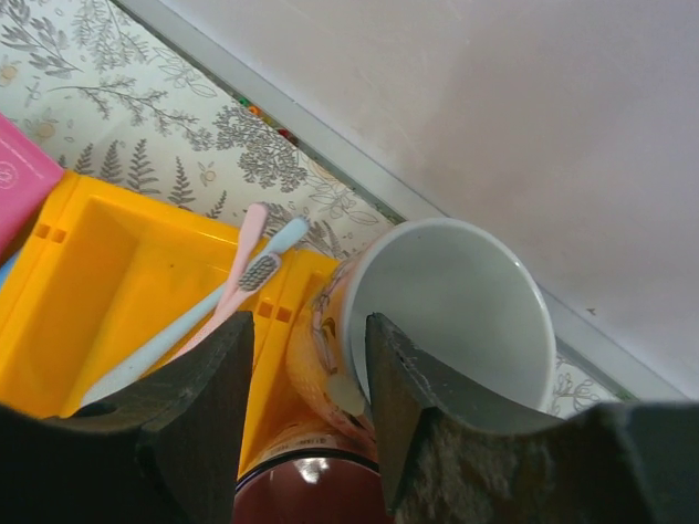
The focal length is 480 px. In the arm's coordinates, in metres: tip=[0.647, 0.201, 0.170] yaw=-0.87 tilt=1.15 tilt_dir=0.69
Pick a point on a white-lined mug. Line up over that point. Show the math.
White-lined mug: pixel (456, 303)
Where the gripper would land: (307, 332)
Error right in the image ≈ 0.059 m
Error up in the image ≈ 0.014 m
Image right, in the arm's axes = (cos(yaw), sin(yaw)) = (cos(-0.87), sin(-0.87)) = (0.645, -0.764)
Image up, in the arm's axes = (-sin(yaw), cos(yaw)) = (0.764, 0.645)
Move = error right · image right + error up · image up = 0.059 · (0.645, -0.764) + 0.014 · (0.764, 0.645) = (0.049, -0.036) m
Target = tip + move = (0.647, 0.201) + (0.049, -0.036) = (0.696, 0.165) m
Length of the move = √(0.049² + (-0.036)²) = 0.061 m
Already lined up (within 0.02 m)? 0.061 ≥ 0.02, so no
